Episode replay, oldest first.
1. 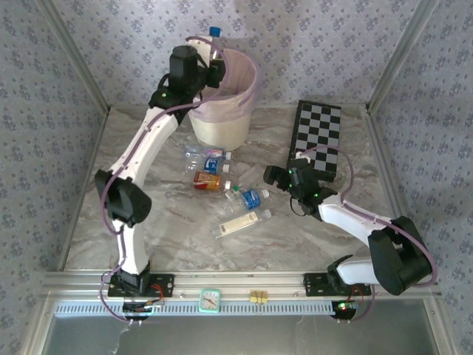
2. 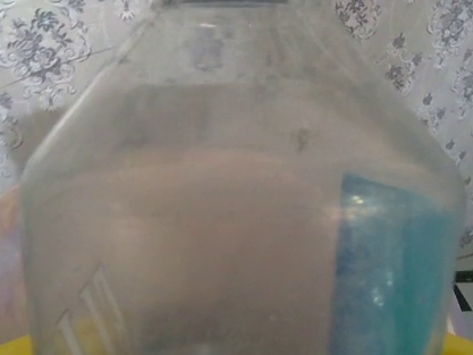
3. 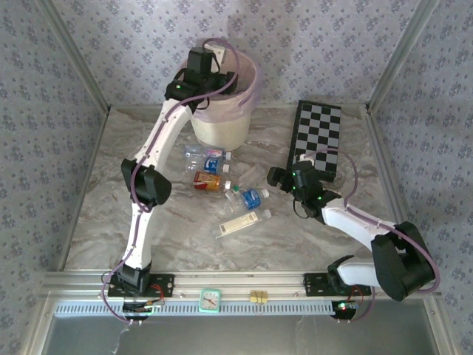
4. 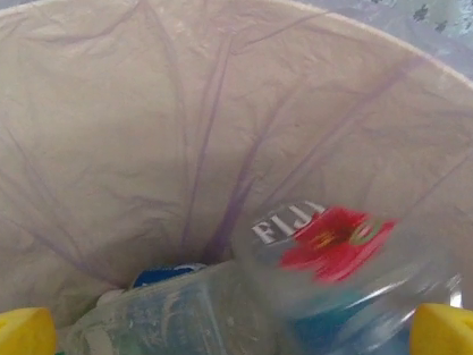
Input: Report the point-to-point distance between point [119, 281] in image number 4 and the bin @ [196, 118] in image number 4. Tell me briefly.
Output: Around 15.5cm, point to point.
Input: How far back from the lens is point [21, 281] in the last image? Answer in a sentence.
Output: Point [21, 281] in the last image sits about 24.9cm away.
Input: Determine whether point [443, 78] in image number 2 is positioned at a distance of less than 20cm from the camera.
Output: no
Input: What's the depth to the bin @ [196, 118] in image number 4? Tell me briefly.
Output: Depth: 23.2cm.
